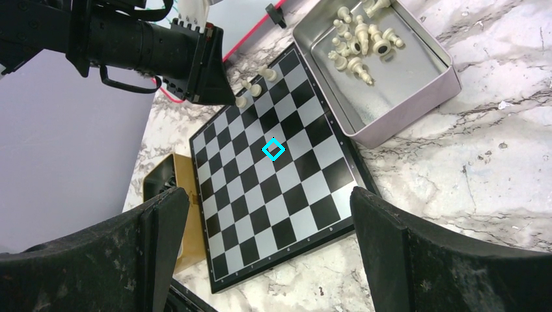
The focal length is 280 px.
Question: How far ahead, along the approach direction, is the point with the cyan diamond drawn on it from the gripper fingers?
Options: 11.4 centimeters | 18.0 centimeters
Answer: 18.0 centimeters

